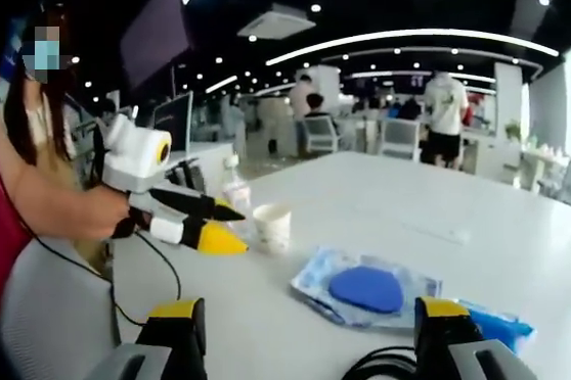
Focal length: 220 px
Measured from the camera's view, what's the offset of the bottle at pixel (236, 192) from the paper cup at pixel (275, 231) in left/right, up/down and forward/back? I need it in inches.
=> left 3.4 in; up 2.8 in; forward 1.9 in
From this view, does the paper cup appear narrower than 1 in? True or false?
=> false
